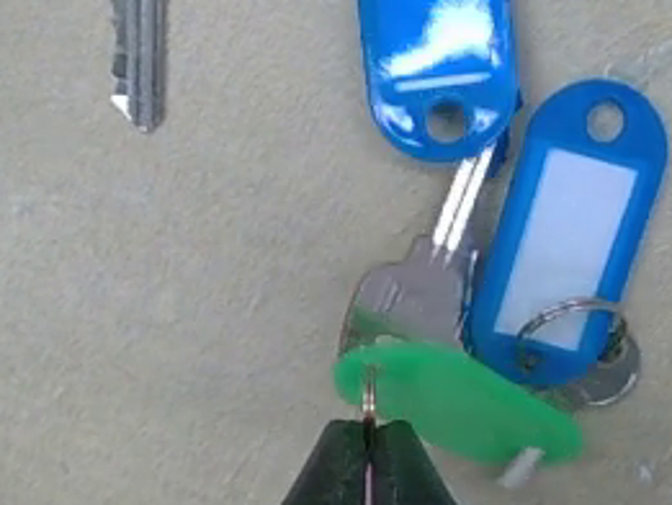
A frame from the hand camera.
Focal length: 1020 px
How far is point (258, 16) from where the picture was taken? Answer: 16.3 cm
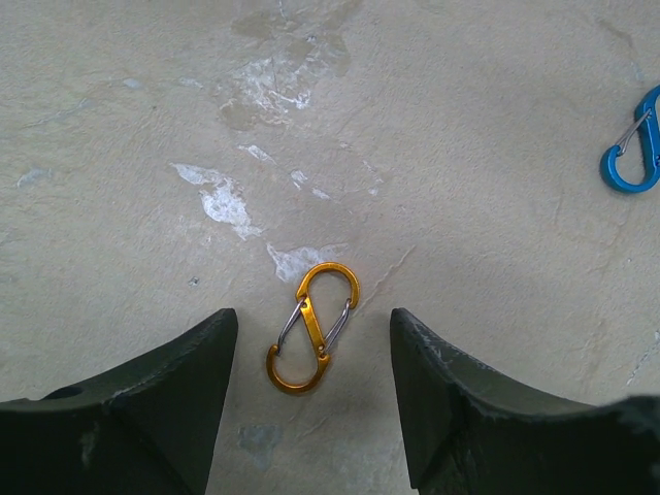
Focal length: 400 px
How far is point (129, 120) from where the picture was taken? Answer: 15.5 cm
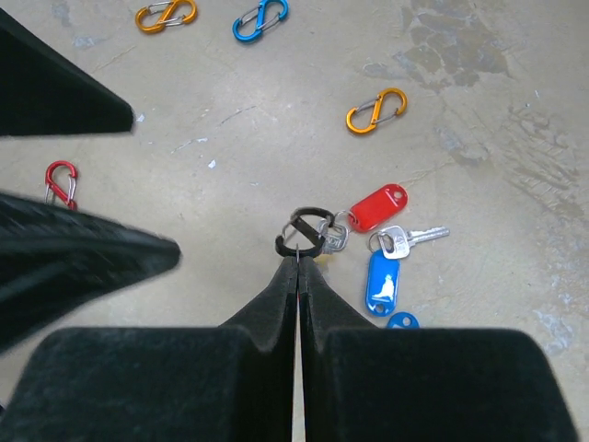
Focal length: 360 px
How far is point (299, 300) from where the picture was taken? Answer: 9.9 cm
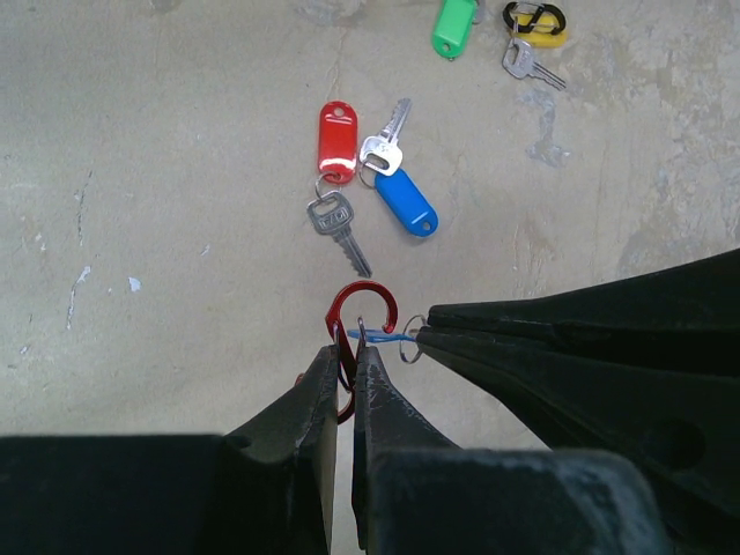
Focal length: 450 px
How far is point (694, 27) from where the picture was taken? Answer: 37.5 cm
